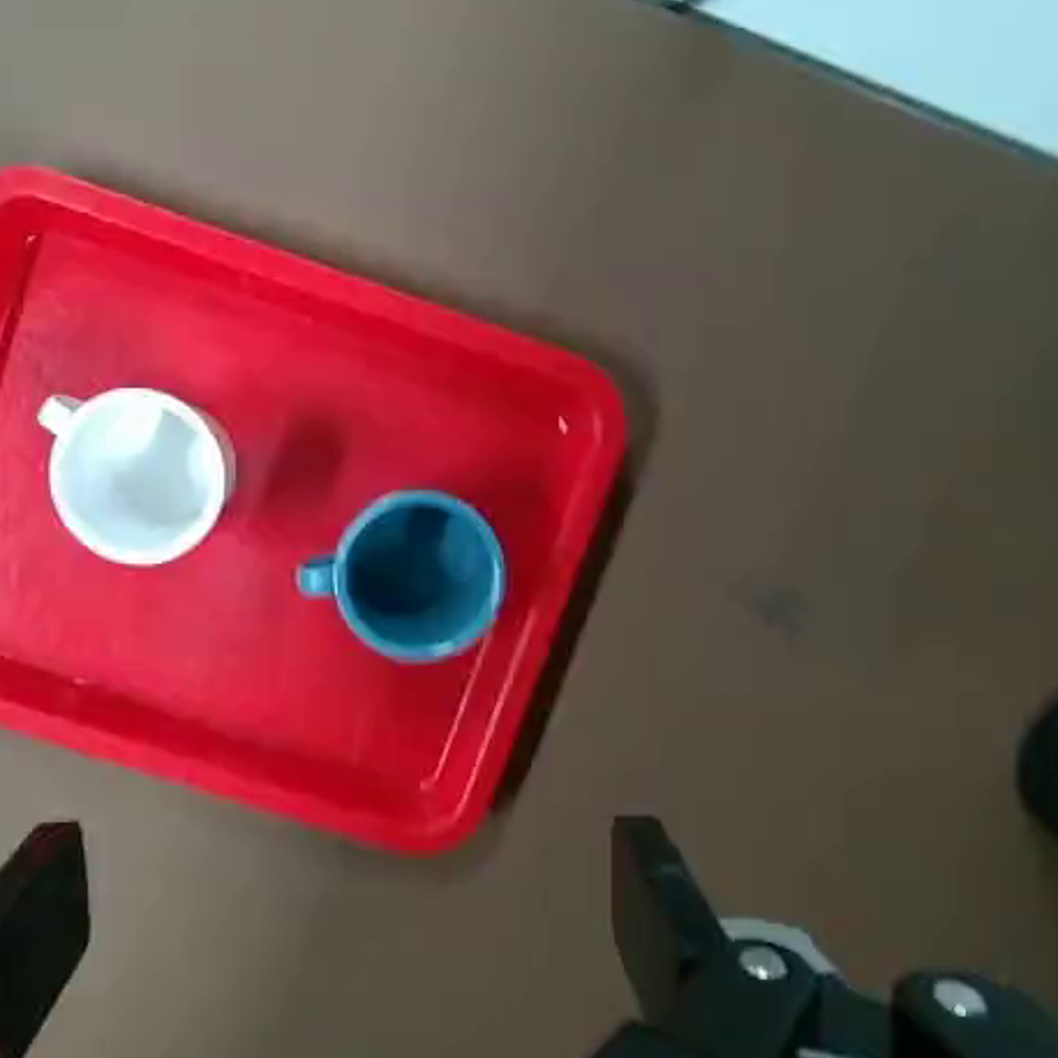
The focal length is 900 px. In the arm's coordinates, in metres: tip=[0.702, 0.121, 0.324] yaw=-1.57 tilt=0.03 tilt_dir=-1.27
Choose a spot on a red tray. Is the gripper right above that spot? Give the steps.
Red tray: at (195, 671)
Going straight down, the gripper lands at: (373, 555)
Gap right in the picture ~ -0.095 m
Gap up in the picture ~ -0.062 m
Picture right, in the arm's axes = (cos(yaw), sin(yaw)) = (cos(-1.57), sin(-1.57)) = (0.001, -1.000)
Picture up, in the arm's axes = (-sin(yaw), cos(yaw)) = (1.000, 0.001)
Move = gap right * picture right + gap up * picture up = -0.095 * (0.001, -1.000) + (-0.062) * (1.000, 0.001) = (-0.062, 0.095) m
New position = tip + move = (0.702, 0.121) + (-0.062, 0.095) = (0.640, 0.216) m
Length of the move = sqrt((-0.062)**2 + 0.095**2) = 0.113 m
Lined up (within 0.02 m)? 0.113 >= 0.02, so no
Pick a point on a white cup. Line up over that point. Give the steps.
White cup: at (142, 463)
Going straight down, the gripper lands at: (373, 555)
Gap right in the picture ~ -0.115 m
Gap up in the picture ~ 0.048 m
Picture right, in the arm's axes = (cos(yaw), sin(yaw)) = (cos(-1.57), sin(-1.57)) = (0.001, -1.000)
Picture up, in the arm's axes = (-sin(yaw), cos(yaw)) = (1.000, 0.001)
Move = gap right * picture right + gap up * picture up = -0.115 * (0.001, -1.000) + 0.048 * (1.000, 0.001) = (0.048, 0.115) m
New position = tip + move = (0.702, 0.121) + (0.048, 0.115) = (0.750, 0.236) m
Length of the move = sqrt(0.048**2 + 0.115**2) = 0.125 m
Lined up already (within 0.02 m)? 0.125 >= 0.02, so no
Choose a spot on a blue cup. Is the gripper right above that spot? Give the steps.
Blue cup: at (414, 571)
Going straight down, the gripper lands at: (373, 555)
Gap right in the picture ~ 0.021 m
Gap up in the picture ~ -0.009 m
Picture right, in the arm's axes = (cos(yaw), sin(yaw)) = (cos(-1.57), sin(-1.57)) = (0.001, -1.000)
Picture up, in the arm's axes = (-sin(yaw), cos(yaw)) = (1.000, 0.001)
Move = gap right * picture right + gap up * picture up = 0.021 * (0.001, -1.000) + (-0.009) * (1.000, 0.001) = (-0.009, -0.021) m
New position = tip + move = (0.702, 0.121) + (-0.009, -0.021) = (0.693, 0.100) m
Length of the move = sqrt((-0.009)**2 + (-0.021)**2) = 0.023 m
Lined up (within 0.02 m)? 0.023 >= 0.02, so no
